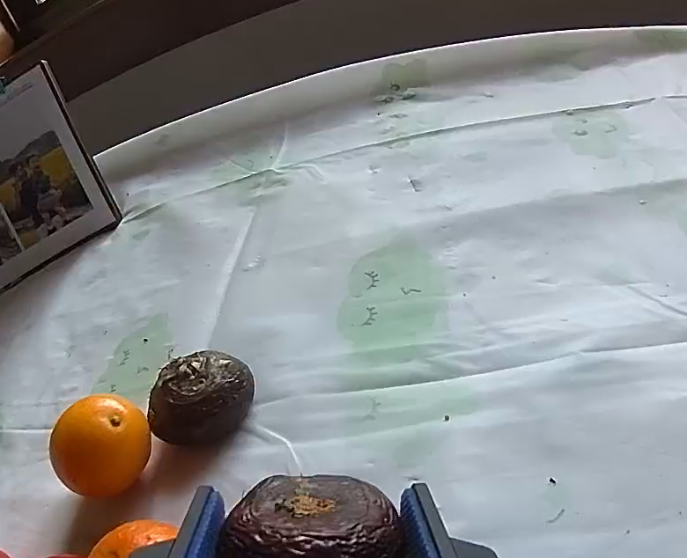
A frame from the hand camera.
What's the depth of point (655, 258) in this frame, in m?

0.188 meters

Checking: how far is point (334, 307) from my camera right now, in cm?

22.3 centimeters

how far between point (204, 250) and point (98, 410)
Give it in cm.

14.3 centimeters

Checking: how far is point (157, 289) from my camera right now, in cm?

28.3 centimeters

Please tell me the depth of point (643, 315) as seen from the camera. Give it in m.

0.169 meters

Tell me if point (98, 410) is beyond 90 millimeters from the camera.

Yes

